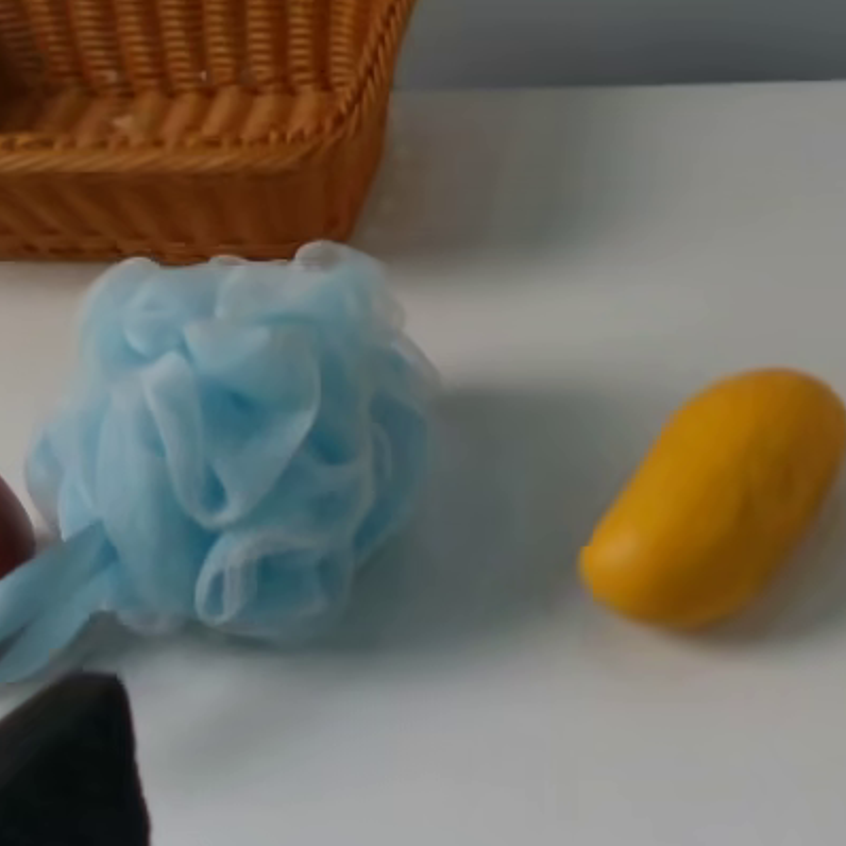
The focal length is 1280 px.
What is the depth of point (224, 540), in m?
0.412
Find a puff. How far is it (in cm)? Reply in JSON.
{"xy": [234, 443], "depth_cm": 41.0}
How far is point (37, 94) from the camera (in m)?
0.708
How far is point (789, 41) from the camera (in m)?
0.730
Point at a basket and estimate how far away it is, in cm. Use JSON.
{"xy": [149, 162], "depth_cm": 52.9}
